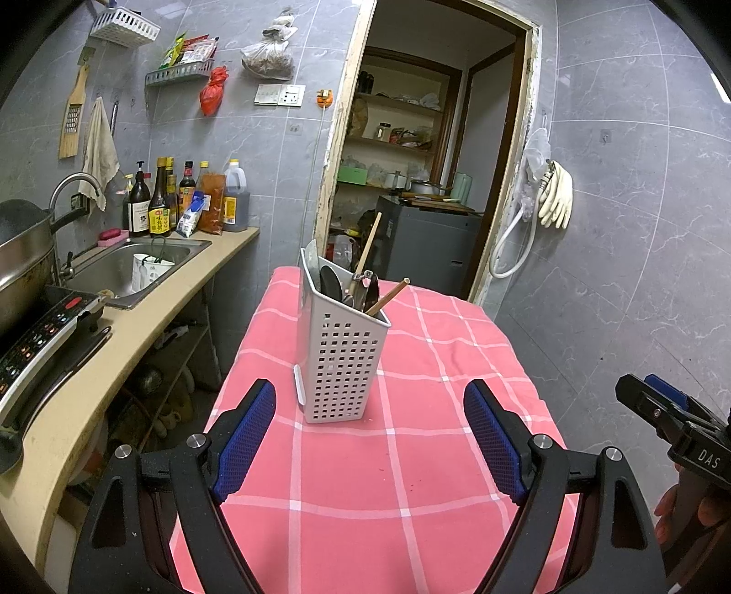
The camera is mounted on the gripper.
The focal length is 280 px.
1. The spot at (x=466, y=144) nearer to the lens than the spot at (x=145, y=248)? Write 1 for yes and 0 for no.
0
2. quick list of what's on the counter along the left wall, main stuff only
wok, cooktop, ladle, sink, bottles
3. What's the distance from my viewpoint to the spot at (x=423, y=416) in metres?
0.329 m
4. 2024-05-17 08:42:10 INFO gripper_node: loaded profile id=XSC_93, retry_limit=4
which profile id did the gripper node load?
XSC_93
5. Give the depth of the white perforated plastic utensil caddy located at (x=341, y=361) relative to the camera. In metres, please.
0.255 m
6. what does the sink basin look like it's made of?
stainless steel
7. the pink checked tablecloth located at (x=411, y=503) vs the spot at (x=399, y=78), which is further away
the spot at (x=399, y=78)
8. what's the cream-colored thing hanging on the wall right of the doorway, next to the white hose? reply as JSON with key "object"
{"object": "rubber gloves"}
